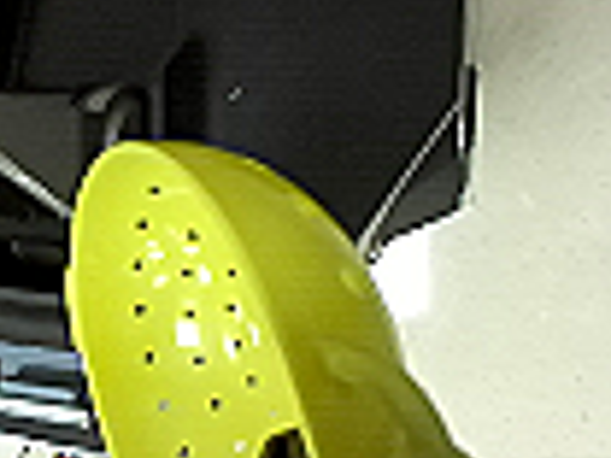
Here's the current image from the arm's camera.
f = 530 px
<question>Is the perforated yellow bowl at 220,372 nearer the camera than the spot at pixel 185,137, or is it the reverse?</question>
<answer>Looking at the perforated yellow bowl at 220,372 and the spot at pixel 185,137, what sits nearer the lens is the perforated yellow bowl at 220,372.</answer>
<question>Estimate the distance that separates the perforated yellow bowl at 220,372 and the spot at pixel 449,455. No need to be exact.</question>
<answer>The vector from the perforated yellow bowl at 220,372 to the spot at pixel 449,455 has a length of 106 mm.</answer>
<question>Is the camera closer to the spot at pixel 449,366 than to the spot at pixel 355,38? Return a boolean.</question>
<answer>false</answer>
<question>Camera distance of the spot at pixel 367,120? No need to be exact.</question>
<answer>The photo places the spot at pixel 367,120 at a depth of 398 mm.</answer>
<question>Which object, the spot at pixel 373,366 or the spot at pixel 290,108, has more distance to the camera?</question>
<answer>As for the spot at pixel 373,366 and the spot at pixel 290,108, the farther away is the spot at pixel 290,108.</answer>
